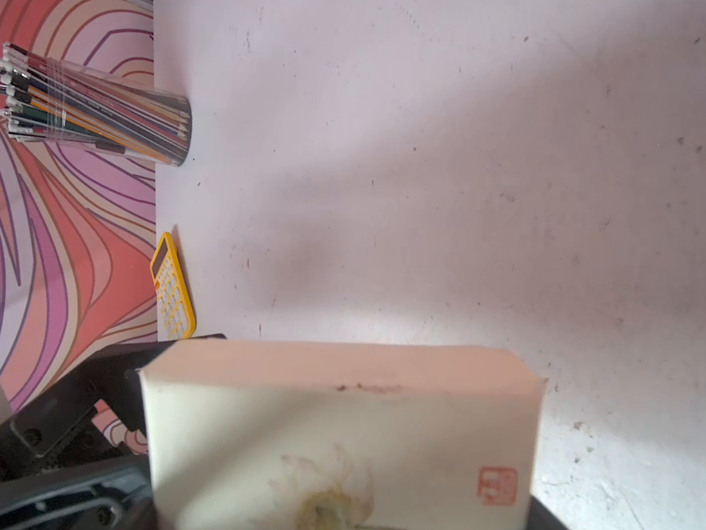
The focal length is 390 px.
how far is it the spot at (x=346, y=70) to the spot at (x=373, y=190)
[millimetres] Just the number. 90
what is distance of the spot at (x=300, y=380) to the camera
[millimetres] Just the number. 75
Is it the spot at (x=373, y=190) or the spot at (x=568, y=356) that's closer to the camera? spot at (x=568, y=356)
